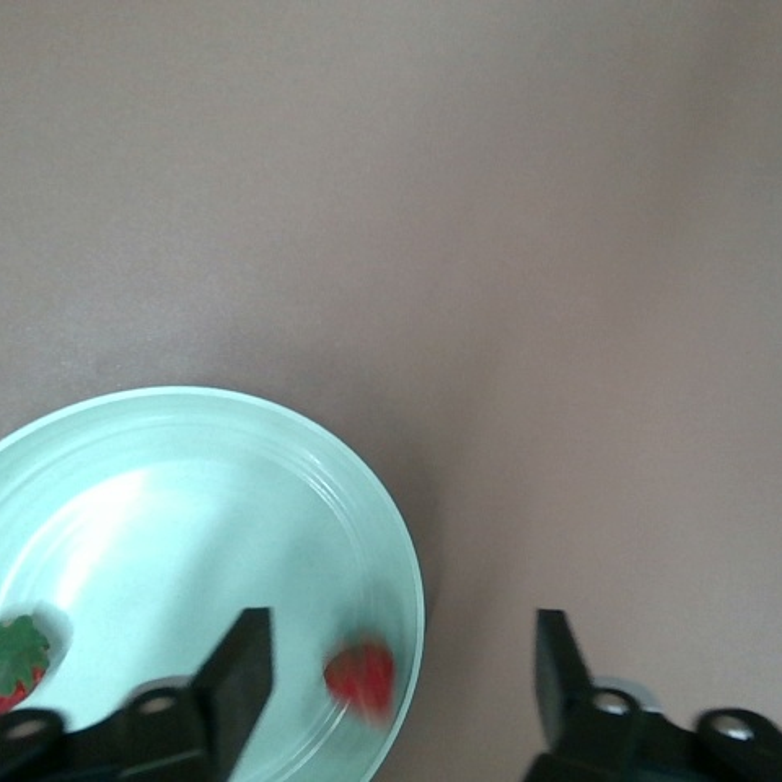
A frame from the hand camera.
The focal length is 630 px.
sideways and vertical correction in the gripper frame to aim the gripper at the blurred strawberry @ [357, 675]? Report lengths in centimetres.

Left 2.7 cm, then down 6.6 cm

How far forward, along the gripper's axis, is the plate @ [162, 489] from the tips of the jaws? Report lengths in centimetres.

9.8 cm

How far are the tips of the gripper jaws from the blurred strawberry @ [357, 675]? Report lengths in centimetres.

12.3 cm

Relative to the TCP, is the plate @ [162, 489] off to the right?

No

